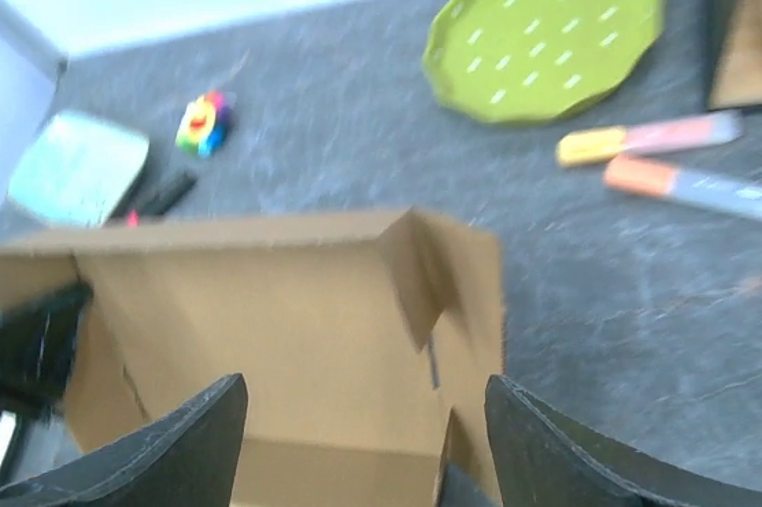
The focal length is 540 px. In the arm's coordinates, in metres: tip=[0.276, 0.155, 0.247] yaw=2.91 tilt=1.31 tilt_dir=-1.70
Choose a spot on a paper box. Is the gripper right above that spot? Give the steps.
Paper box: pixel (357, 321)
Where the gripper would land: (502, 483)
Offset right in the picture ≈ -0.063 m
Offset up in the picture ≈ 0.088 m
Picture right, in the arm's axes = (cos(yaw), sin(yaw)) = (cos(2.91), sin(2.91)) = (-0.973, 0.230)
Picture up, in the arm's axes = (-sin(yaw), cos(yaw)) = (-0.230, -0.973)
Move = offset right · picture right + offset up · picture up = -0.063 · (-0.973, 0.230) + 0.088 · (-0.230, -0.973) = (0.041, -0.100) m
New position = tip + move = (0.276, 0.155) + (0.041, -0.100) = (0.317, 0.055) m
Distance to move = √(0.041² + (-0.100)²) = 0.108 m
Lined up (within 0.02 m)? 0.108 ≥ 0.02, so no
